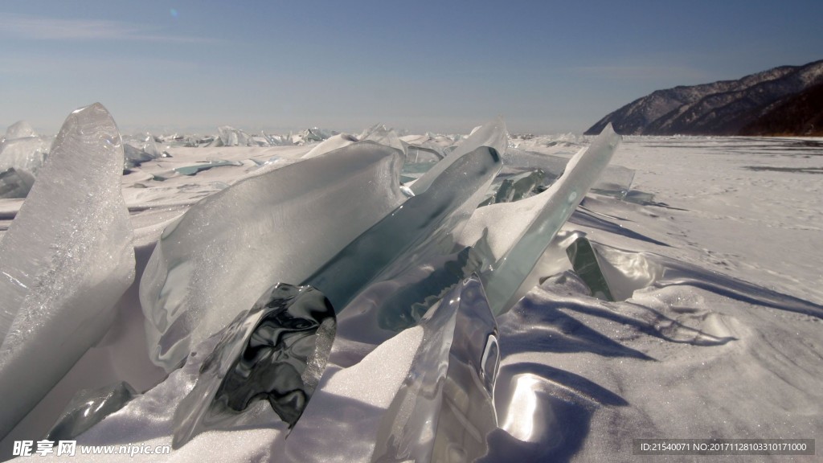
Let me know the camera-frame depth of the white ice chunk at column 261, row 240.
Approx. 1.746 meters.
